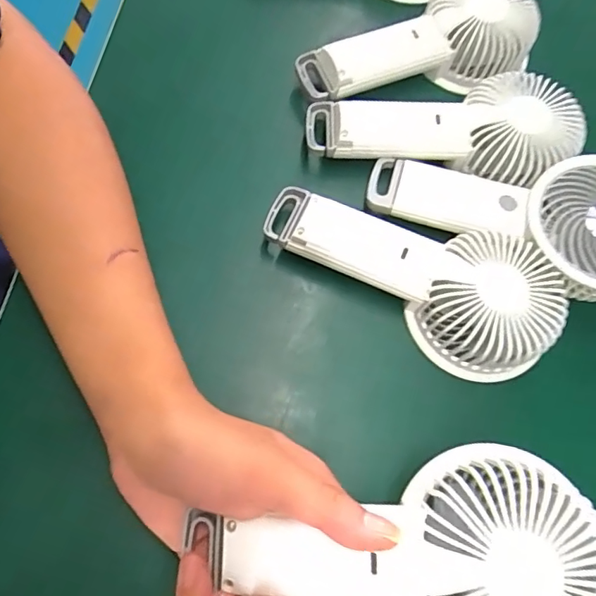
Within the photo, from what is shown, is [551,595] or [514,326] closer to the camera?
[551,595]

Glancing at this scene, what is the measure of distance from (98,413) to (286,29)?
1.195ft

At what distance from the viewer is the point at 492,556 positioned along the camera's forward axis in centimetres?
20.3

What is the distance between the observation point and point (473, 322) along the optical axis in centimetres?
28.3

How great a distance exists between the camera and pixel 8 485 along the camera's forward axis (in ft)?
0.864

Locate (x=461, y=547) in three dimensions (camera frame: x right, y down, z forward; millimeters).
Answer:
(66, 100, 206)

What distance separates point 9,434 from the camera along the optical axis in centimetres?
26.7

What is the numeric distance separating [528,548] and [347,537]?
0.072m

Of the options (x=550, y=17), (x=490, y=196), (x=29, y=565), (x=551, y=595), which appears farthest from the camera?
(x=550, y=17)

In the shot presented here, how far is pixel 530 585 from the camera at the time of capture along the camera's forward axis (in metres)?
0.199

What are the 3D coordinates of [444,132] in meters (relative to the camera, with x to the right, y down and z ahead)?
(0.097, -0.110, 0.327)

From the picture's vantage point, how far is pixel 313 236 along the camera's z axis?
0.296 meters

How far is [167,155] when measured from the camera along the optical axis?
2.156 ft

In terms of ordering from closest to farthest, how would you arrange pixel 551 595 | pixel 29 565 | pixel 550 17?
pixel 551 595
pixel 29 565
pixel 550 17

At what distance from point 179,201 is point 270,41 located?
294 millimetres

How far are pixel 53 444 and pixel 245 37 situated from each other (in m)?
0.391

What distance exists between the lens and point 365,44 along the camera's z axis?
0.358m

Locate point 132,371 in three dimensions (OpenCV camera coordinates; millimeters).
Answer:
(-79, 35, 238)

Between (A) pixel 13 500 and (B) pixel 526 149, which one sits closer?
(A) pixel 13 500

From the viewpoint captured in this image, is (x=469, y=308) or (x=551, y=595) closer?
(x=551, y=595)

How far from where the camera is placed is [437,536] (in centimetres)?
21.0

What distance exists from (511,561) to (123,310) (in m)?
0.202

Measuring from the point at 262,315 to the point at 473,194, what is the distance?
15.5 cm
